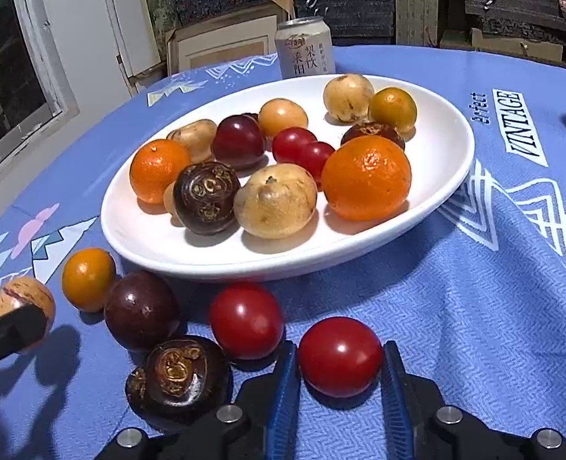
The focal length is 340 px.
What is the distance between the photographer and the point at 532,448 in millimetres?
48

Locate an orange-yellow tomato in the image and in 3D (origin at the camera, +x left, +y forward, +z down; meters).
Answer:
(89, 278), at (0.115, 0.174, 0.025)

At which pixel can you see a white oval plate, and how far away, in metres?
[394,221], 0.131 metres

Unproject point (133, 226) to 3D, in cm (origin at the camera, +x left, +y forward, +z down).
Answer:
(10.1, 21.2, -0.5)

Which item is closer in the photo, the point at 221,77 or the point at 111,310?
the point at 111,310

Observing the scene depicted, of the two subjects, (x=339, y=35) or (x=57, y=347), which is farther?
(x=339, y=35)

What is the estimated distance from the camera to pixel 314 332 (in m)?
0.119

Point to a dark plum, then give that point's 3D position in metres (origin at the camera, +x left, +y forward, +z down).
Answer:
(141, 311), at (0.064, 0.137, 0.034)

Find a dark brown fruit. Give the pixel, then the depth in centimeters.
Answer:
(180, 377), 12.1 centimeters

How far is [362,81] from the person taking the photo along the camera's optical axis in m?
0.258

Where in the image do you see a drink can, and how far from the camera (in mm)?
[304,48], 339 mm

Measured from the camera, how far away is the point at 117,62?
126.7cm

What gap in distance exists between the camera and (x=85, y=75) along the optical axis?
3.794 ft

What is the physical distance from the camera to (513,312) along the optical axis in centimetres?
11.9

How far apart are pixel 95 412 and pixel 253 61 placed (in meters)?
0.558

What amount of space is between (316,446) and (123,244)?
5.48 inches

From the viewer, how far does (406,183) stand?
15.5 cm

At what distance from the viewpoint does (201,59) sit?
1.360m

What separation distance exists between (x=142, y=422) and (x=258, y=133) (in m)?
0.192

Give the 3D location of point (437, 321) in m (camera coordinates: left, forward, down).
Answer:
(-0.066, 0.131, 0.039)

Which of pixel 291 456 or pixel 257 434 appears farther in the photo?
pixel 291 456

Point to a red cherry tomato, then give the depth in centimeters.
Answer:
[340, 358], 10.8 centimeters

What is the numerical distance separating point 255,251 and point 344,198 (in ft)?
0.179
